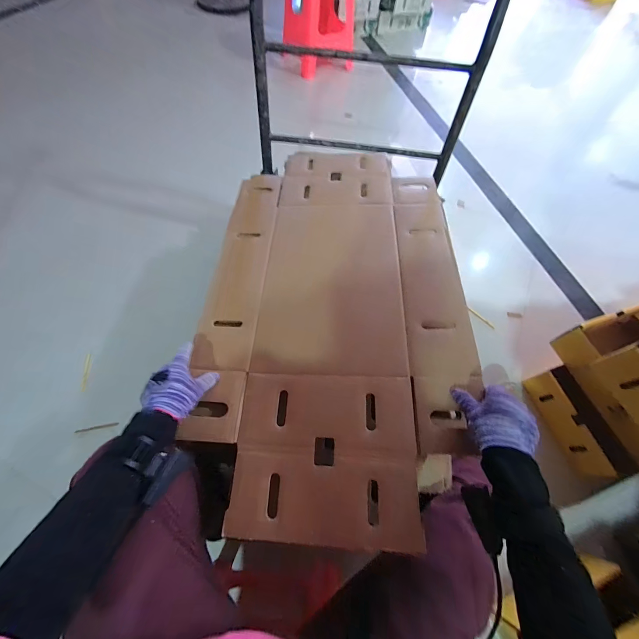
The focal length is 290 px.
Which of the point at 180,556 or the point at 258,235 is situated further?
the point at 258,235

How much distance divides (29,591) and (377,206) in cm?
79.8

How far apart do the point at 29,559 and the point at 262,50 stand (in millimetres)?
1000

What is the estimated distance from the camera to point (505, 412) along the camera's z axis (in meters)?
0.386

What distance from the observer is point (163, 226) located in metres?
1.633

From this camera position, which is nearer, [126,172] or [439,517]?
[439,517]

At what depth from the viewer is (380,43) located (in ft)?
6.658

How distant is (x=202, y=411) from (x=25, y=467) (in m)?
1.178

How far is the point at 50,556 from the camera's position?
0.298 m

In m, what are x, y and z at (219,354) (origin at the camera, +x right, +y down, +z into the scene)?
(-0.180, 0.063, 0.521)

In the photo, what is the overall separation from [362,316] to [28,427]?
1419mm

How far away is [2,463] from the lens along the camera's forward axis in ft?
3.508

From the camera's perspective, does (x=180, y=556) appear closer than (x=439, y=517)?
Yes

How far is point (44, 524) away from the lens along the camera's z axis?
0.298 m

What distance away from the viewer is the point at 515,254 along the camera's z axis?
4.132 feet

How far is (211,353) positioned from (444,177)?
4.819 feet

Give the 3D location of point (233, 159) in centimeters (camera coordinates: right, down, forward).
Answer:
(-53.7, -99.5, 178.9)

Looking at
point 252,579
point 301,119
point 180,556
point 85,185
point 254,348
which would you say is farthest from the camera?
point 301,119

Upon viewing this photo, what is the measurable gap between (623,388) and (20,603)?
43.29 inches

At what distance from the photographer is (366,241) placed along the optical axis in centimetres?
64.5

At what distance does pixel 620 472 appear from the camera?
0.801 meters

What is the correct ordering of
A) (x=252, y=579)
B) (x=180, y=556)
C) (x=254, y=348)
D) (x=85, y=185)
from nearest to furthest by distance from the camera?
(x=180, y=556)
(x=254, y=348)
(x=252, y=579)
(x=85, y=185)

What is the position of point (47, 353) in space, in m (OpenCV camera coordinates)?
(-1.125, 0.140, 1.190)
